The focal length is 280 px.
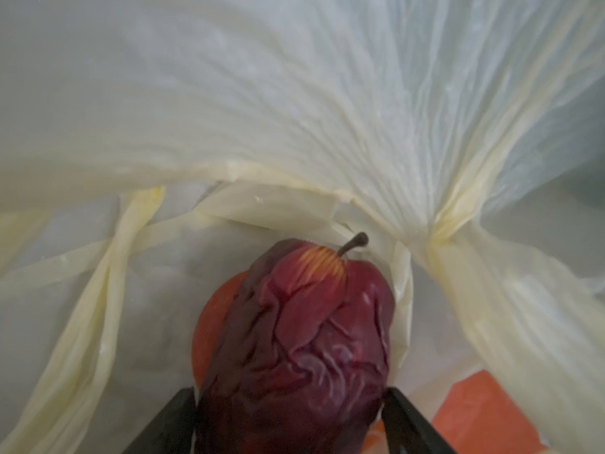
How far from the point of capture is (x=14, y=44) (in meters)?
0.11

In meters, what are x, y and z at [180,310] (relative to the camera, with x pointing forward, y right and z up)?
(0.107, -0.048, -0.031)

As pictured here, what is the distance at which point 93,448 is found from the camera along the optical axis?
3.50 inches

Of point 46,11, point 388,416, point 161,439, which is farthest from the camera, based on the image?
point 46,11

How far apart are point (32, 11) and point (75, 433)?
0.495ft

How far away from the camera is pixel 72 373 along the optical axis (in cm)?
9.2

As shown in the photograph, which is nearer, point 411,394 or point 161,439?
point 161,439

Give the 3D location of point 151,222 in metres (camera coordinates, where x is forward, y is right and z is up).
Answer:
(0.109, -0.061, 0.002)

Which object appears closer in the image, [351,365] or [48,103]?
[351,365]

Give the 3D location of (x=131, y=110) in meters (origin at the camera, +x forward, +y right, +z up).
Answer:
(0.117, -0.073, 0.046)

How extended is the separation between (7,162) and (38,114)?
0.81 inches

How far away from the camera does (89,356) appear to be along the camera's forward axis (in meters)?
0.09

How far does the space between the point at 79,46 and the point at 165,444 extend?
5.61 inches

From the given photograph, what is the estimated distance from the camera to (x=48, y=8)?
11.3 cm

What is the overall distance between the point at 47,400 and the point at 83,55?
0.406ft

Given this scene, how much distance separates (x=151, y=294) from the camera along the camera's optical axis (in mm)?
105

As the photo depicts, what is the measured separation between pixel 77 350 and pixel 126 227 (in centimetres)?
4.4

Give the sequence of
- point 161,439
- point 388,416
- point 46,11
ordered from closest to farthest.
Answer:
point 161,439, point 388,416, point 46,11

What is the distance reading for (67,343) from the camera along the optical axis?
9.3 cm

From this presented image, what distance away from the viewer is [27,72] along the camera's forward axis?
0.10 meters

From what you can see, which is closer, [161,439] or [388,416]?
[161,439]

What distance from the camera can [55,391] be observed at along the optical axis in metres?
0.09

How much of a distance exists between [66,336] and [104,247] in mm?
31
